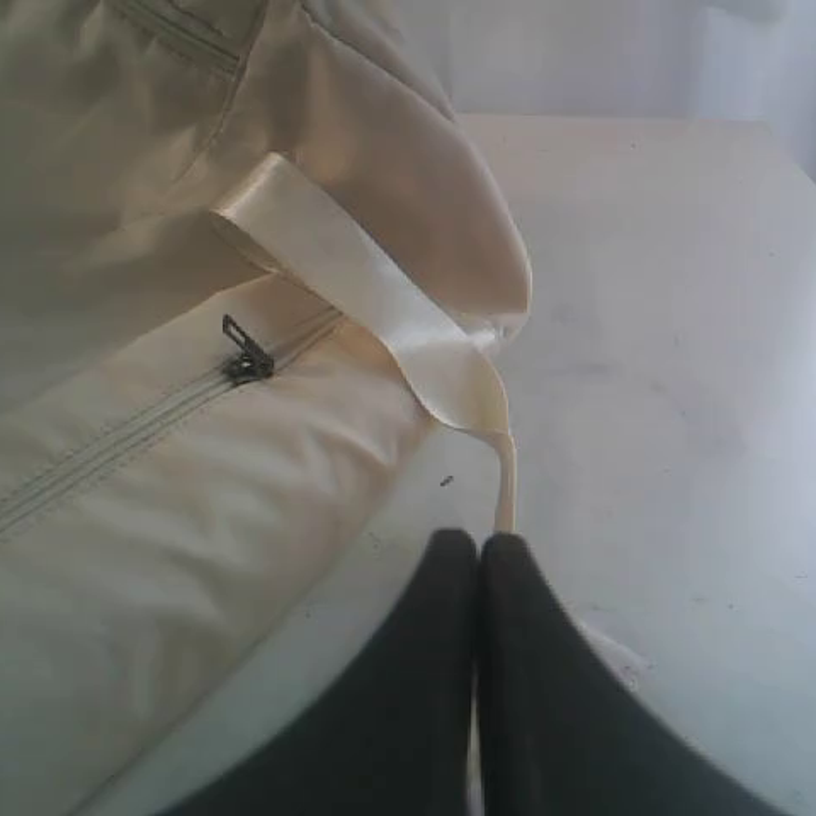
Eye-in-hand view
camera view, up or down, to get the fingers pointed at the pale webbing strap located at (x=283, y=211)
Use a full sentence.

To point right at the pale webbing strap, the image-frame shift for the gripper is up.

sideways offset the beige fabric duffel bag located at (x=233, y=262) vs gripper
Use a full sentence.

Compared with the fingertips, the beige fabric duffel bag sits off to the side by 95 mm to the left.

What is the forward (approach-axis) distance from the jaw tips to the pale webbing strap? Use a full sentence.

The gripper's remaining advance to be level with the pale webbing strap is 223 mm.

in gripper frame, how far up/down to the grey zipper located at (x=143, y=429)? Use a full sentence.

The up/down move of the end effector in its own frame that lines it up with the grey zipper located at (x=143, y=429) is 37 mm down.

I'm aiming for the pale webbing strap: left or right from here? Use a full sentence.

For alignment with the pale webbing strap, the direction of travel is left.

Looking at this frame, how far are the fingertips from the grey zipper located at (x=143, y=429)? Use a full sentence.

The gap between the jaw tips and the grey zipper located at (x=143, y=429) is about 177 mm.

